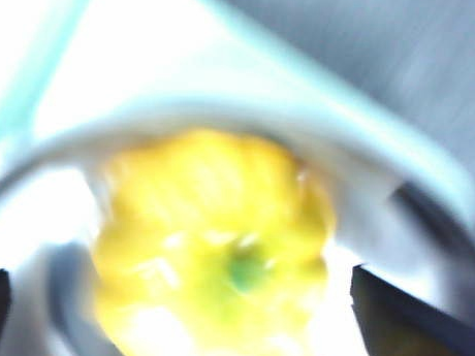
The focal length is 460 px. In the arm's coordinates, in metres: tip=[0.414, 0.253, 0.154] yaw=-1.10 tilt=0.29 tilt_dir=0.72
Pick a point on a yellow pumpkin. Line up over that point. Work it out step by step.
Yellow pumpkin: pixel (213, 259)
Going straight down, the gripper lands at: (186, 264)
Gap right in the picture: about 0.009 m
Gap up in the picture: about 0.001 m
Picture right, in the arm's axes = (cos(yaw), sin(yaw)) = (cos(-1.10), sin(-1.10)) = (0.454, -0.891)
Picture up, in the arm's axes = (-sin(yaw), cos(yaw)) = (0.891, 0.454)
Move = gap right * picture right + gap up * picture up = 0.009 * (0.454, -0.891) + 0.001 * (0.891, 0.454) = (0.005, -0.008) m
Goal = tip + move = (0.414, 0.253) + (0.005, -0.008) = (0.419, 0.245) m
Distance to move = sqrt(0.005^2 + (-0.008)^2) = 0.009 m
Lined up to begin with (within 0.02 m)? 0.009 < 0.02, so yes
